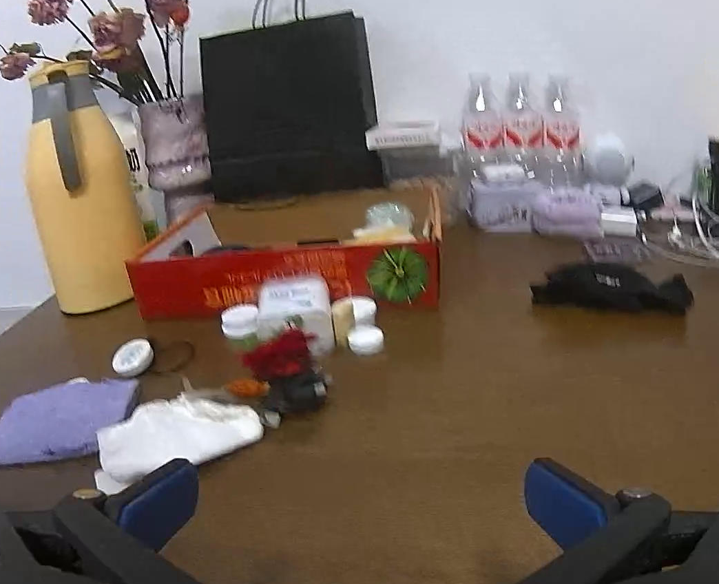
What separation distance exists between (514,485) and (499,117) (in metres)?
0.61

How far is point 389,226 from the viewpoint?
0.60 m

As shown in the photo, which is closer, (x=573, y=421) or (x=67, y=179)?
(x=573, y=421)

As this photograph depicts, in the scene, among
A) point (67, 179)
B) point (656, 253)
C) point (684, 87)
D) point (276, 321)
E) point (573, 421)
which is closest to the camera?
point (573, 421)

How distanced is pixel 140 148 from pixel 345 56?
13.88 inches

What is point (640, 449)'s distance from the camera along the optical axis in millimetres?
281

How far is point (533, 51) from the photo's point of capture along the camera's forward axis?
0.71 metres

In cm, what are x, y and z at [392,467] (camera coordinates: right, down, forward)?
(2.0, 10.6, 29.9)

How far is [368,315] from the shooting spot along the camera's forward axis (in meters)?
0.46

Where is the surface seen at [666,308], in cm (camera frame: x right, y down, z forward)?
(29.5, 1.0, 43.4)

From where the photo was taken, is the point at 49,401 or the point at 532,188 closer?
the point at 49,401

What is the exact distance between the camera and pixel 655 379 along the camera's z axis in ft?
1.13

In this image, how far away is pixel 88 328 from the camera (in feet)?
1.77

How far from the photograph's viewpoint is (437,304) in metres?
0.49

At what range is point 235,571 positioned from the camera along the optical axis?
23.3 centimetres

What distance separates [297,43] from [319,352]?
474 millimetres

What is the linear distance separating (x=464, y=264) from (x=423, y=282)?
0.424 ft

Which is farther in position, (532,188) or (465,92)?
(465,92)

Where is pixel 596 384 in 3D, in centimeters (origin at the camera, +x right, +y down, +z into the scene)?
(17.6, 6.6, 34.9)

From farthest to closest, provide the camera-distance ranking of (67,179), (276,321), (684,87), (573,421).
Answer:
(684,87) → (67,179) → (276,321) → (573,421)

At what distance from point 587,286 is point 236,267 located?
0.33m

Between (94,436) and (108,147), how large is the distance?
37.5 centimetres

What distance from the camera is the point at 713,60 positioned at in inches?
25.09
